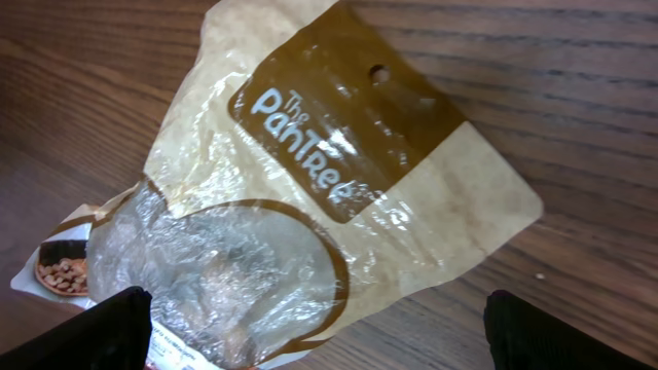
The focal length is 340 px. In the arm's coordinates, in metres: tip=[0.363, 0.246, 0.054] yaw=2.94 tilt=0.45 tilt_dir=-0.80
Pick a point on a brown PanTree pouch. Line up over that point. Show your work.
Brown PanTree pouch: pixel (327, 195)
Where the gripper would land: (369, 246)
Offset right in the picture ≈ -0.017 m
Offset up in the picture ≈ 0.022 m
Picture right, in the arm's axes = (cos(yaw), sin(yaw)) = (cos(2.94), sin(2.94)) = (-0.980, 0.200)
Picture up, in the arm's axes = (-sin(yaw), cos(yaw)) = (-0.200, -0.980)
Move = offset right × picture right + offset up × picture up = -0.017 × (-0.980, 0.200) + 0.022 × (-0.200, -0.980) = (0.012, -0.025) m
Target = tip + move = (0.363, 0.246) + (0.012, -0.025) = (0.375, 0.221) m
Distance to move = √(0.012² + (-0.025)²) = 0.028 m
Lined up before the move (within 0.02 m)? 0.028 ≥ 0.02, so no
